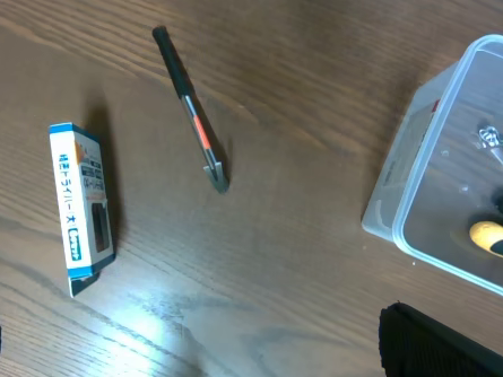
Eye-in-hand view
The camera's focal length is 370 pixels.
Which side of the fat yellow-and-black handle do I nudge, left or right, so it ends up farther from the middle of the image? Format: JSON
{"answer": "left"}
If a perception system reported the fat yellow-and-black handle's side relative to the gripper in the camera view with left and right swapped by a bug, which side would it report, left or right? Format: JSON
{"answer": "left"}
